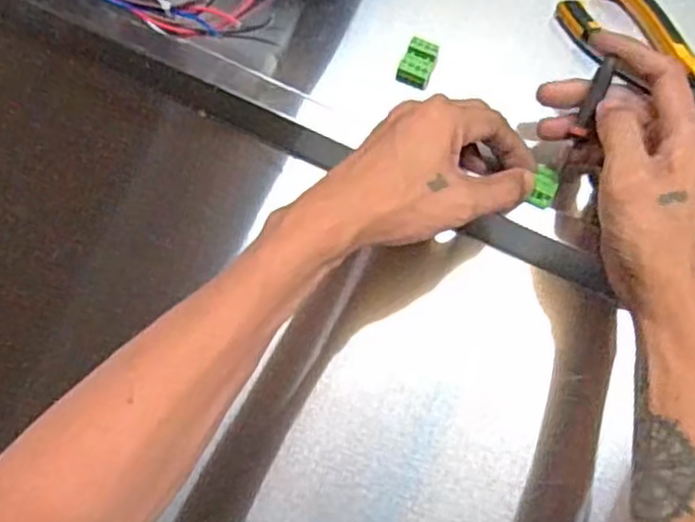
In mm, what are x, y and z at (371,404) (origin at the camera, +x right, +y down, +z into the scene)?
(17, 102, 523)

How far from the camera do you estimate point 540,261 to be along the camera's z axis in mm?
560

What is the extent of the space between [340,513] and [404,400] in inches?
3.75

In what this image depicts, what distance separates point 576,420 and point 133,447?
14.71 inches

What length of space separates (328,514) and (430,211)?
10.00 inches

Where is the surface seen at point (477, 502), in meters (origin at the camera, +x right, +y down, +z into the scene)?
(0.091, 0.169, 0.513)

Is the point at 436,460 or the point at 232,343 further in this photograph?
the point at 436,460

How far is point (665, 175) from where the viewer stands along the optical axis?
39.2cm

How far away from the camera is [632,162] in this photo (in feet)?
1.280

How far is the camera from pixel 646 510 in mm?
379

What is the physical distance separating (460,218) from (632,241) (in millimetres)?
92

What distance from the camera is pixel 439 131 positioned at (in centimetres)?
40.8

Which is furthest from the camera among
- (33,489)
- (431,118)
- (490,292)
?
(490,292)

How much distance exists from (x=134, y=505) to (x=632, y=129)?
0.317 m

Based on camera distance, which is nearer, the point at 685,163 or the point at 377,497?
the point at 685,163

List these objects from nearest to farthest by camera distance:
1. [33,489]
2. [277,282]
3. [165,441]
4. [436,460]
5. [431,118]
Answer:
[33,489], [165,441], [277,282], [431,118], [436,460]

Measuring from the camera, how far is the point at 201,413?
0.350 metres

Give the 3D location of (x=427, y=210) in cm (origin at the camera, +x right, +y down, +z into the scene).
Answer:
(4.4, -2.7, 39.7)

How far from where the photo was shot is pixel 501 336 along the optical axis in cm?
71.7

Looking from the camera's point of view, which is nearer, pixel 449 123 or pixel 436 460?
pixel 449 123

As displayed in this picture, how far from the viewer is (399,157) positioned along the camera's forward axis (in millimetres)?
401

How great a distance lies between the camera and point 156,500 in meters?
0.339

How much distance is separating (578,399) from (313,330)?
244 millimetres
